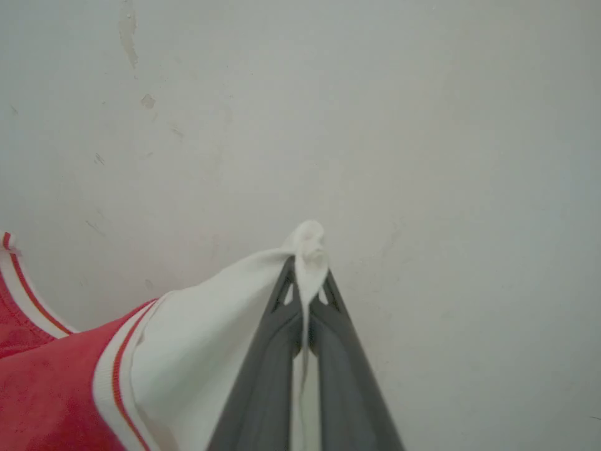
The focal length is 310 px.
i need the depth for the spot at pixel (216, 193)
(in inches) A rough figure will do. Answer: 15 inches
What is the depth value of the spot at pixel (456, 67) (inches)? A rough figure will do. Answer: 13 inches
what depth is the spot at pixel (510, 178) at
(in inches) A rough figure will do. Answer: 13 inches
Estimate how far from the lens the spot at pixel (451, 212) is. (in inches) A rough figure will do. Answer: 14 inches
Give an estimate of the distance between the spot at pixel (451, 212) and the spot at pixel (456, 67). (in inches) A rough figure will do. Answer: 6 inches
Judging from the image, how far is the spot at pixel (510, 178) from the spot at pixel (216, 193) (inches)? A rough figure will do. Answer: 13 inches
